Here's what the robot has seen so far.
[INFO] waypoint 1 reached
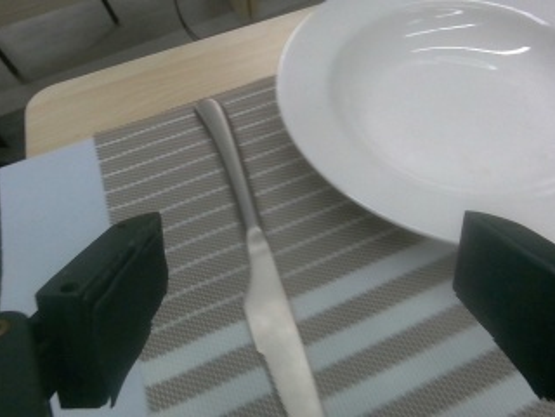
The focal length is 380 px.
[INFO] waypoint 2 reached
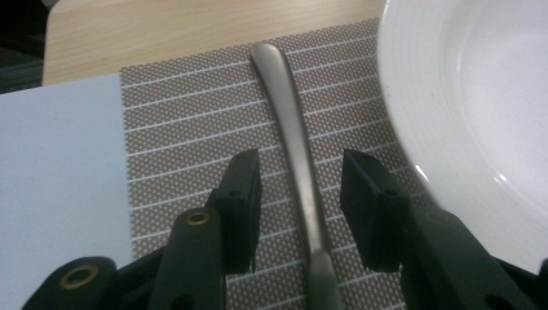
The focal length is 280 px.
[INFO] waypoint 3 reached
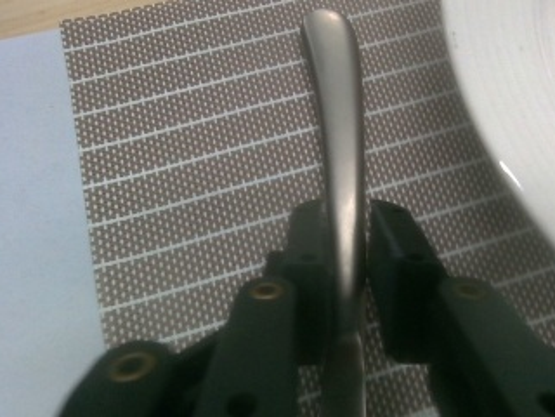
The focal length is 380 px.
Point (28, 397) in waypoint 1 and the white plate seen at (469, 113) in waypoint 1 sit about 9.5 inches from each other.
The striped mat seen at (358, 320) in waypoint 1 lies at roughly 6.8 inches from the camera.
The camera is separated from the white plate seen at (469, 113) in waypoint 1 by 8.8 inches.
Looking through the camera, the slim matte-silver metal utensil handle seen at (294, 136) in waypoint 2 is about 5.1 inches away.
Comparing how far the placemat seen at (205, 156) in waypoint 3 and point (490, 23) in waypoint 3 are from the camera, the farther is the placemat seen at (205, 156) in waypoint 3.
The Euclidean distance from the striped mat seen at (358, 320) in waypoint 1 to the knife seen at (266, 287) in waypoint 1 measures 1.8 inches.
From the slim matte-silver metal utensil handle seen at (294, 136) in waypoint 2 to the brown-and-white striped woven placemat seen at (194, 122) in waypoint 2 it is 1.9 inches.
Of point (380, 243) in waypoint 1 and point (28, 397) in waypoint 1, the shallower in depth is point (28, 397) in waypoint 1.
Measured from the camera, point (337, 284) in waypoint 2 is 4.3 inches away.
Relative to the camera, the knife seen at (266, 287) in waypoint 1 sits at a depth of 7.3 inches.
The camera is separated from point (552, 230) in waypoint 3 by 3.0 inches.
